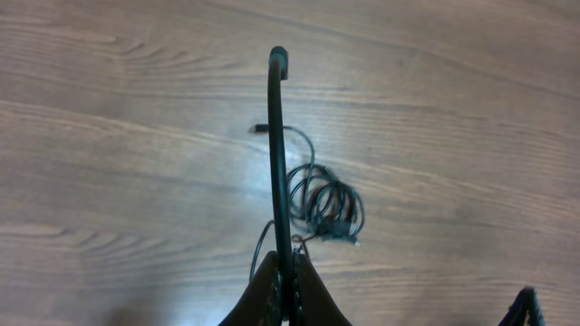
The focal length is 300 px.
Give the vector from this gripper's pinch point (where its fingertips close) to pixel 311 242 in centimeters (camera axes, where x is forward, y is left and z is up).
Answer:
(36.9, -3.3, -9.0)

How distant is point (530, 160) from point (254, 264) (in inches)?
21.38

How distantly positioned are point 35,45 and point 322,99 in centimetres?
42.2

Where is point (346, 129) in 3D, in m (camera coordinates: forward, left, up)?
(0.488, -0.092, 0.055)

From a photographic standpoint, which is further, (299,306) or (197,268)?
(197,268)

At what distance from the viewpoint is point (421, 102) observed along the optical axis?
1.697 ft

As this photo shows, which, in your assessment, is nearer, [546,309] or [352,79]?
[352,79]

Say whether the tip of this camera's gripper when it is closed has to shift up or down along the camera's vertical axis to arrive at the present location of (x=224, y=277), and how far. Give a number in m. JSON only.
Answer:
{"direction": "down", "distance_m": 0.136}

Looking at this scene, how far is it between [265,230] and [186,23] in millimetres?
343

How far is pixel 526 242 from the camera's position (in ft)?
1.76

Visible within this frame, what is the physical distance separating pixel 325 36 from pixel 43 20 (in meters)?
0.42

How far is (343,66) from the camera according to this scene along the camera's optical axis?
1.624ft

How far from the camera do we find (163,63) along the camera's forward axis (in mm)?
442

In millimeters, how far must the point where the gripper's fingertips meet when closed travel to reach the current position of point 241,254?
371

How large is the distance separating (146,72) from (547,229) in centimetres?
75.2

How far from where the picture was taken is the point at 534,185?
1.799 feet

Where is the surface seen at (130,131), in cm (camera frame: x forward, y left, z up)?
(42.7, 23.4, 4.6)

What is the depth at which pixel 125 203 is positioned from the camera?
0.42 m

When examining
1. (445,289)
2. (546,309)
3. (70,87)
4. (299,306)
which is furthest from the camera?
(546,309)

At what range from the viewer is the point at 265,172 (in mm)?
459

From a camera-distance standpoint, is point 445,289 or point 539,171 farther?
point 539,171

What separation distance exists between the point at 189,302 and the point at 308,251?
0.19 m

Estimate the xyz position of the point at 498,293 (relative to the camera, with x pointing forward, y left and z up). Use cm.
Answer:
(51.9, -37.0, -23.2)

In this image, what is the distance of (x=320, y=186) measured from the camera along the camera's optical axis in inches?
18.62

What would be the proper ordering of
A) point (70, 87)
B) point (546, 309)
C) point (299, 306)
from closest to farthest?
point (299, 306) < point (70, 87) < point (546, 309)

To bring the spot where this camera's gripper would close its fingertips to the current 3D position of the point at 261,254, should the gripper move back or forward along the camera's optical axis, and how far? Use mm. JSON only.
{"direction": "forward", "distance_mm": 354}

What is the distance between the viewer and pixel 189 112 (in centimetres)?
44.4
